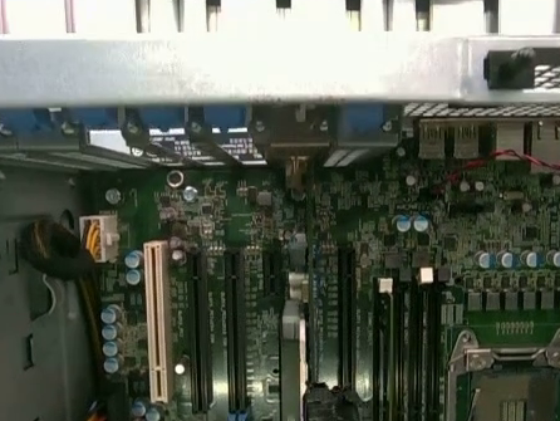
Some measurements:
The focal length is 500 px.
Question: How far does the point at <374, 135> lie from the point of view of this shot?
Answer: about 6.3 in

Question: In the actual world, the point at <372, 275> is how far from the point at <386, 21>?
Answer: about 5.7 in

Question: Can you tell how far the point at <16, 83> is from the camera?
Answer: about 4.8 in

Question: Distance, the point at <374, 135> to the point at <74, 393>?
Answer: about 8.0 in

